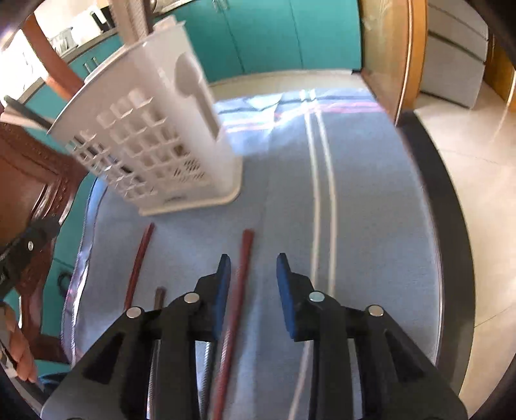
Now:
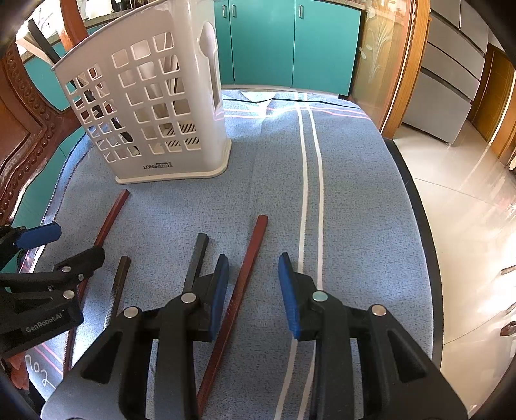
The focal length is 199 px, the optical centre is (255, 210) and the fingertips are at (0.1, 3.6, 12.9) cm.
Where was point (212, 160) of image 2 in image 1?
[223, 189]
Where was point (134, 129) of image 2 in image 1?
[142, 174]
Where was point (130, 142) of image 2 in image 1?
[143, 184]
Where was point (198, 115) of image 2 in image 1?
[198, 154]
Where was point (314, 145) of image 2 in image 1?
[325, 156]
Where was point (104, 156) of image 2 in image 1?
[122, 195]
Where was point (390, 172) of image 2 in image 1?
[406, 178]
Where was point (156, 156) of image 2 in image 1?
[170, 192]
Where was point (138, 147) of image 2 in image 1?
[151, 187]
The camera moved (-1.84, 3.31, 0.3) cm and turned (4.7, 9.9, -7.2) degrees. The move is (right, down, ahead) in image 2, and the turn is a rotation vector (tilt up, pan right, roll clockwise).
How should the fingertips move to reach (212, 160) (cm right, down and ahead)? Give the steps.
Match in image 1: (223, 189)
Lens distortion: small
Without the rotation = (223, 189) rotated by (-4.7, -9.9, 7.2) degrees = (189, 199)
Parallax in y = 199 − 160 = 39 px
Pixels from centre = 199 − 210 = -11 px
Depth = (focal length × move down − pixels from centre × move ahead) / parallax = (199 × 3.31 − (-11) × 0.3) / 39 = (658.69 − (-3.3)) / 39 = 661.99 / 39 = 17.0 cm
Right of the camera ≈ -3.8 cm
Down from the camera ≈ -4.4 cm
Offset = (right, down, depth) − fingertips = (-3.8, -4.4, 17.0) − (0.1, 3.6, 12.9) = (-3.9, -8.0, 4.1) cm
Between the fingers? no
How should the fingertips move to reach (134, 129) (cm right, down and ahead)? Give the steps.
Match in image 1: (142, 174)
Lens distortion: too large to triangulate
Depth ≈ 13.2 cm
Right of the camera ≈ -10.0 cm
Down from the camera ≈ -6.6 cm
Offset = (right, down, depth) − fingertips = (-10.0, -6.6, 13.2) − (0.1, 3.6, 12.9) = (-10.1, -10.2, 0.3) cm
Between the fingers? no
